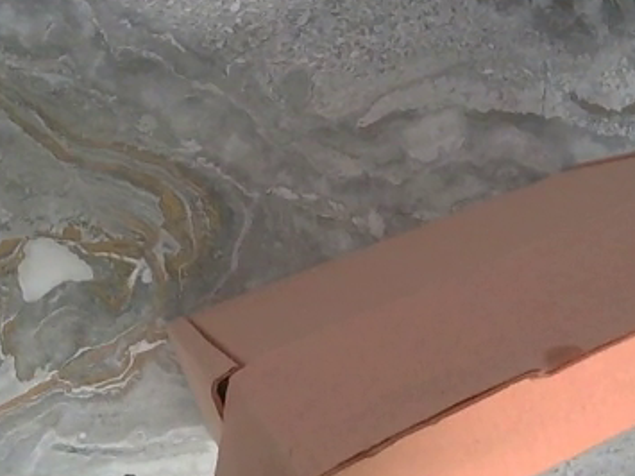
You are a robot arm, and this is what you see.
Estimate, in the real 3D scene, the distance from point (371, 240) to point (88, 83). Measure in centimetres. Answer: 10.4 cm
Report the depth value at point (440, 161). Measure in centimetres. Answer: 24.4 cm
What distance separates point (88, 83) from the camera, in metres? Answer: 0.216 m
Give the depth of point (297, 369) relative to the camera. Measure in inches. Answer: 4.4 in
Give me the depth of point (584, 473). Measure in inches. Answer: 9.8 in
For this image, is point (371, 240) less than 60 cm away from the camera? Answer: yep
